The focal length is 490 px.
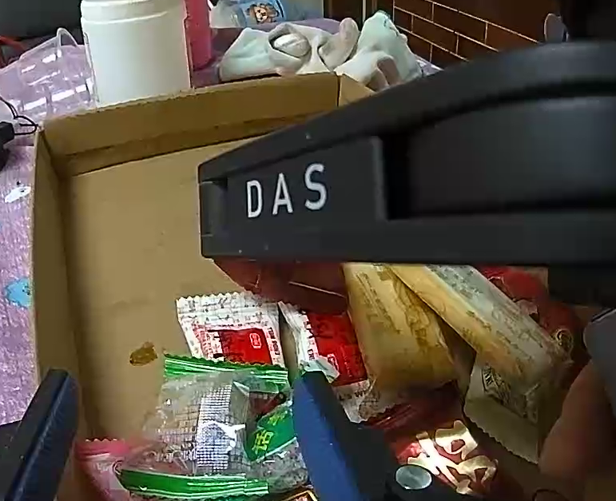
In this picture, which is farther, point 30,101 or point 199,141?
point 30,101

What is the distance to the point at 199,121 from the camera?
11.77 inches

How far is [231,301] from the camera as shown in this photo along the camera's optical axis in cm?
18.9

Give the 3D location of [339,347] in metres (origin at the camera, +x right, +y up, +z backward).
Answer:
(0.012, -0.035, -0.177)

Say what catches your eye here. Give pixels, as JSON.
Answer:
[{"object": "clear green-edged snack packet", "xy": [216, 427]}]

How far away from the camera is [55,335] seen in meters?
0.16

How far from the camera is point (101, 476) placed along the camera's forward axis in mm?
125

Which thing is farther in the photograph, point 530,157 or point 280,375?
point 280,375

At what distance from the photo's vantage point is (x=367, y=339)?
17.2 cm

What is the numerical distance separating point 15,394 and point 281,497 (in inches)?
4.51

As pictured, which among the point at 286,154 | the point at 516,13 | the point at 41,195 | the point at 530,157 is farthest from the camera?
the point at 516,13

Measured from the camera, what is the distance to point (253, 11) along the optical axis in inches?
41.92

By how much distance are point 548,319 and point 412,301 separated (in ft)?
0.20

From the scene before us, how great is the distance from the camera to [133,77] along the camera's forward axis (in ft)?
1.12

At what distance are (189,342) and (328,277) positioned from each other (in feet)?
0.19

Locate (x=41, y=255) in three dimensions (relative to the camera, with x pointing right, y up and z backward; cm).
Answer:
(-10.9, -0.2, -18.1)

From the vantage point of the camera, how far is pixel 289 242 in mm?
73

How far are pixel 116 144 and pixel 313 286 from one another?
0.564 ft
